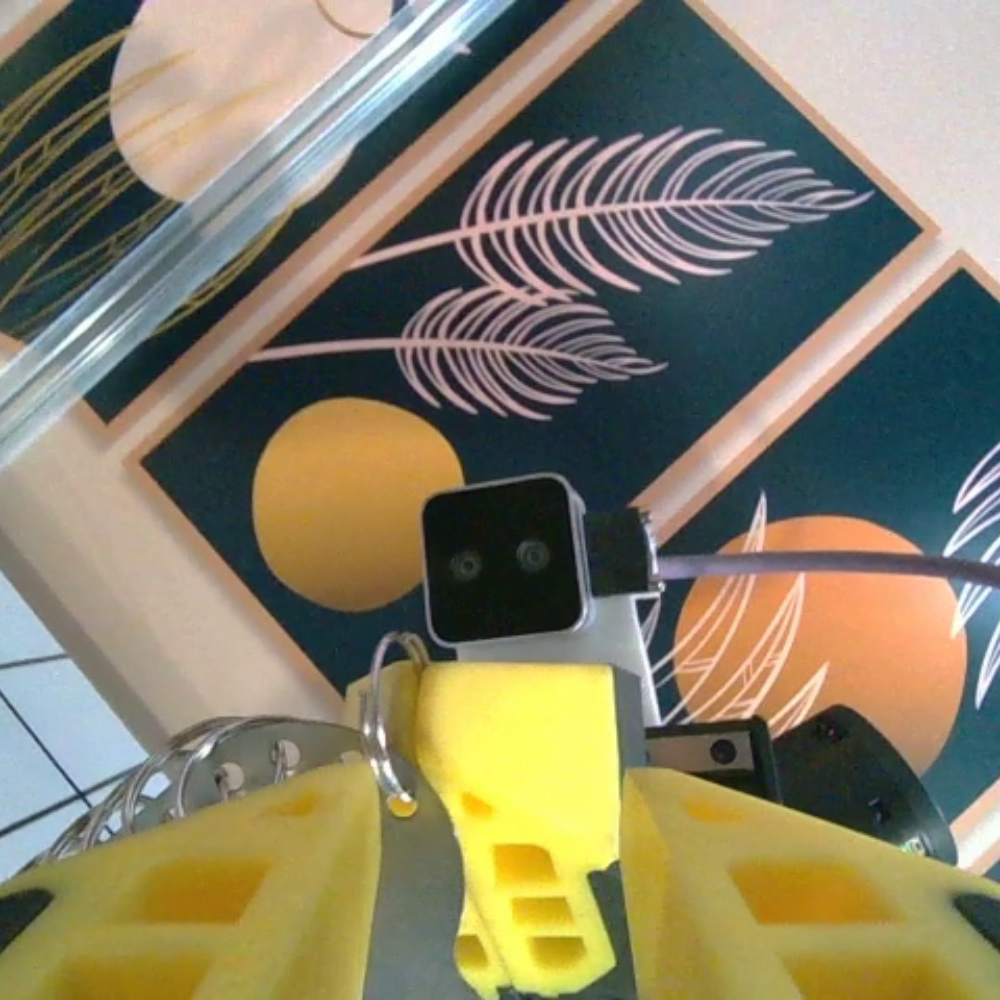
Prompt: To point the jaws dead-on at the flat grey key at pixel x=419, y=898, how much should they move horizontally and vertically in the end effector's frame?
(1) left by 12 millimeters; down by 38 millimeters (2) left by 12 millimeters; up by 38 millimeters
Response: (1) left by 12 millimeters; down by 38 millimeters

